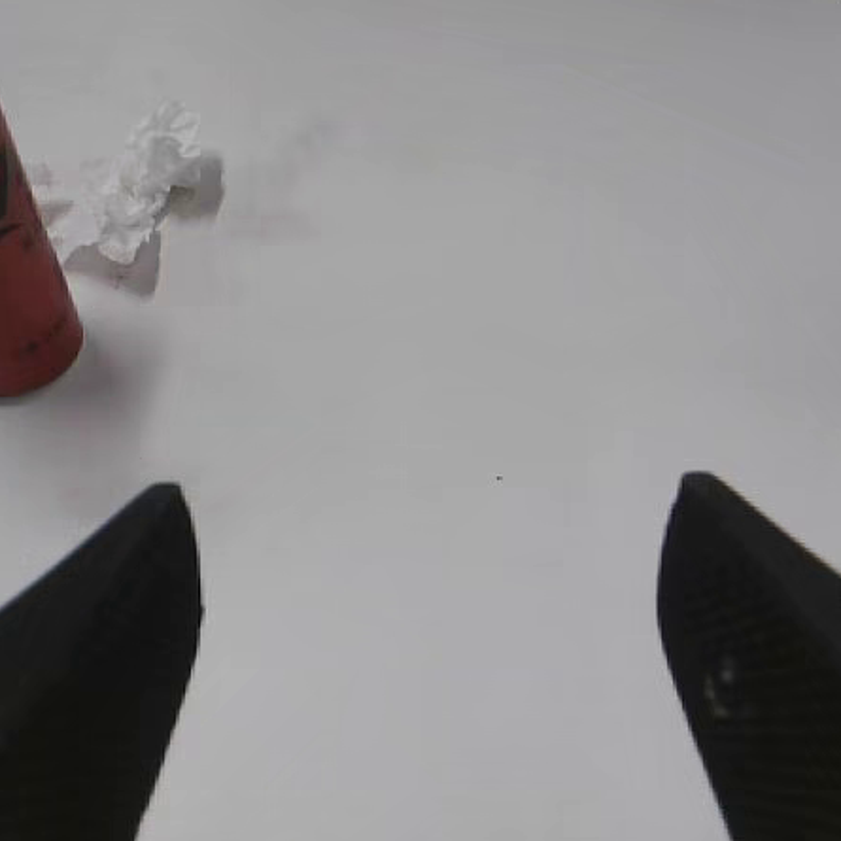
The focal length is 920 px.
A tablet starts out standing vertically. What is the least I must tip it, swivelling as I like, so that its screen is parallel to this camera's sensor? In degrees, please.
55°.
